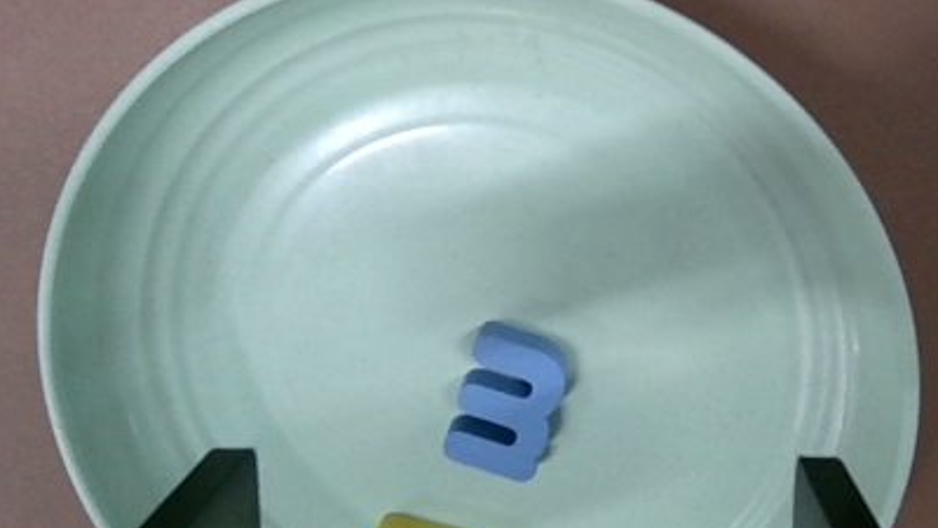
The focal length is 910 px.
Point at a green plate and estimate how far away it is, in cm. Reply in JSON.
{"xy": [184, 292], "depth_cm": 22.3}
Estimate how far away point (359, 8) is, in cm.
19.3
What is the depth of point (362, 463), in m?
0.237
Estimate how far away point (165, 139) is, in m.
0.205
